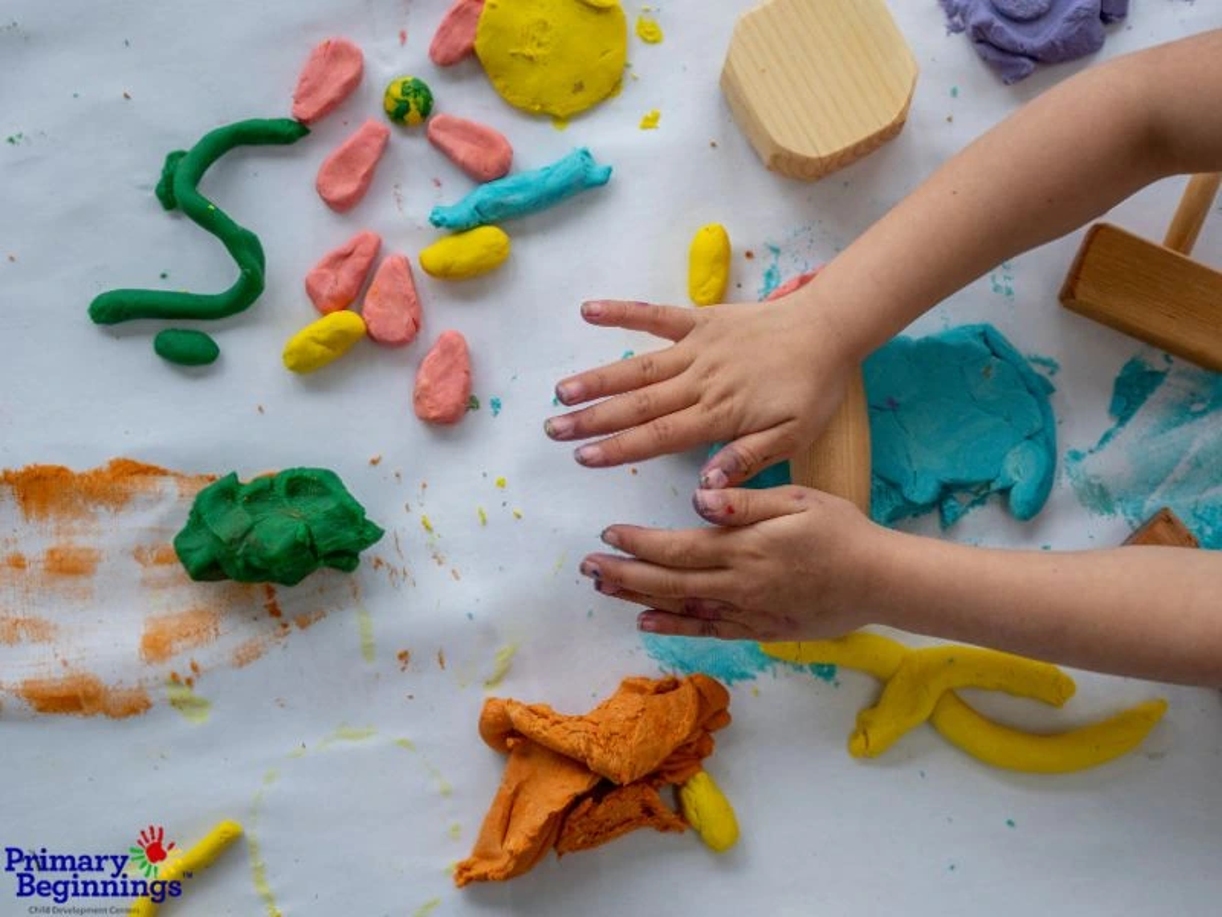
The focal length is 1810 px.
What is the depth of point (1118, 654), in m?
0.73
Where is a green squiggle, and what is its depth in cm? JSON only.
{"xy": [206, 220], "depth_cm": 79.3}
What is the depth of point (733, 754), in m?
0.81
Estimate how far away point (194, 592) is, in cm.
79.7
